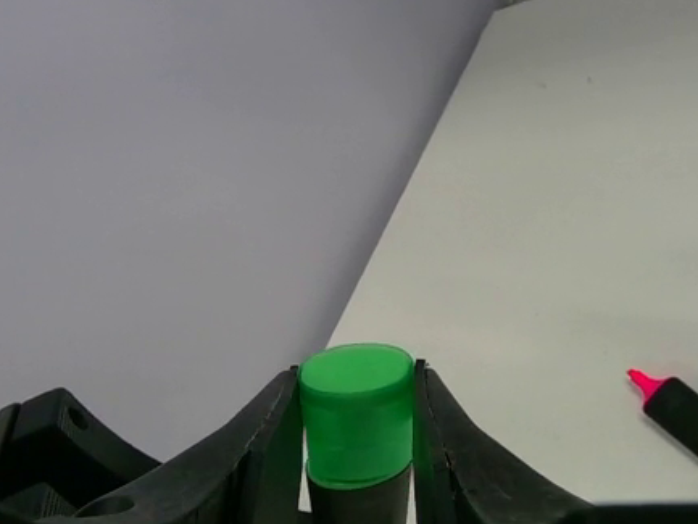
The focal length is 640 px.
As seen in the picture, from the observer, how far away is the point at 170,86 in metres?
0.552

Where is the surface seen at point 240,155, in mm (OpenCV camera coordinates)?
(-97, -96, 592)

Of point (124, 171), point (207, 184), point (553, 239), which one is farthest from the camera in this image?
point (207, 184)

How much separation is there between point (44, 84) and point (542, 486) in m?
0.517

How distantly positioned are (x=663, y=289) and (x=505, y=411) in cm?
13.1

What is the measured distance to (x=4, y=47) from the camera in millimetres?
483

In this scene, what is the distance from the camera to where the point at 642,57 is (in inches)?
20.33

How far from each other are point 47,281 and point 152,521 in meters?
0.487

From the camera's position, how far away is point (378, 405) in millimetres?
135

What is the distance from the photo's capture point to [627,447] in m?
0.354

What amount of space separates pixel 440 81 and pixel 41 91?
408 millimetres

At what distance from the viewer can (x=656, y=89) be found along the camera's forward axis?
19.10 inches

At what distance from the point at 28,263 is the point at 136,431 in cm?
16.5

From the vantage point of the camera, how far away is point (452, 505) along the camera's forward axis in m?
0.073

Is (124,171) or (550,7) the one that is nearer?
(124,171)

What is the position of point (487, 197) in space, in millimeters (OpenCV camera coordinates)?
(124, -57, 567)

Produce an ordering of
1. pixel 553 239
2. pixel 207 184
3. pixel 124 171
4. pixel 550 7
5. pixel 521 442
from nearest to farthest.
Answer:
pixel 521 442 → pixel 553 239 → pixel 124 171 → pixel 207 184 → pixel 550 7

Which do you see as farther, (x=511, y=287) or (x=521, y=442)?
(x=511, y=287)

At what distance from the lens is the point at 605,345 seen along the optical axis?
0.399 m

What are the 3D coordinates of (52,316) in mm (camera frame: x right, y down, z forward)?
(-233, 44, 509)

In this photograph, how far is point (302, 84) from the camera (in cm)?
62.2

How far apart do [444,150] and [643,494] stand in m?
0.408

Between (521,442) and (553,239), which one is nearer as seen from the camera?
(521,442)
